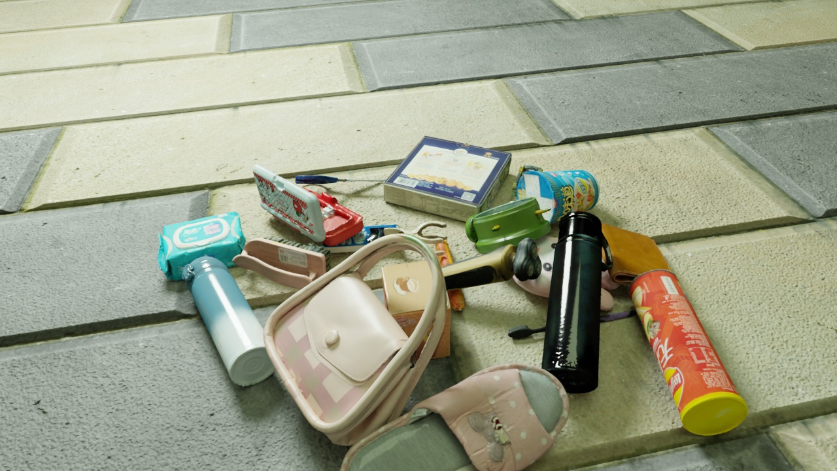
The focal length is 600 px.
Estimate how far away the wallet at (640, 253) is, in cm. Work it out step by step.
Edge pixels: (608, 270), (670, 269)
True span across the line of sight ≈ 9.2 cm
Span in the image = √((670 − 608)² + (270 − 269)²) = 62 px
Depth = focal length × true span ÷ span in the image = 600 × 9.2 ÷ 62 = 89.0 cm
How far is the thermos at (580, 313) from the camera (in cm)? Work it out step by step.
Edge pixels: (588, 213), (568, 392)
True span across the line of sight ≈ 23.6 cm
Span in the image = √((588 − 568)² + (392 − 213)²) = 180 px
Depth = focal length × true span ÷ span in the image = 600 × 23.6 ÷ 180 = 78.7 cm
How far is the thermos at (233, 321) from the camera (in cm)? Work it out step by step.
Edge pixels: (199, 257), (259, 382)
True span across the line of sight ≈ 18.9 cm
Span in the image = √((259 − 199)² + (382 − 257)²) = 139 px
Depth = focal length × true span ÷ span in the image = 600 × 18.9 ÷ 139 = 81.6 cm
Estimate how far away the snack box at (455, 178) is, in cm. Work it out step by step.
Edge pixels: (398, 166), (498, 191)
True span across the line of sight ≈ 18.6 cm
Span in the image = √((498 − 398)² + (191 − 166)²) = 103 px
Depth = focal length × true span ÷ span in the image = 600 × 18.6 ÷ 103 = 108.3 cm
